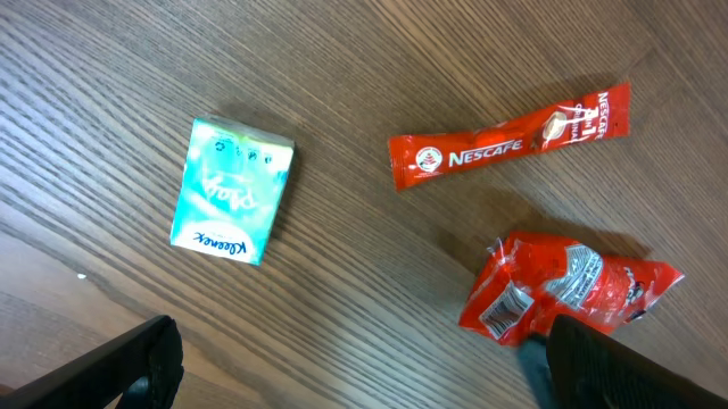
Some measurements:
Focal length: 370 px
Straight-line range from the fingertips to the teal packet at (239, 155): 12.6 cm.
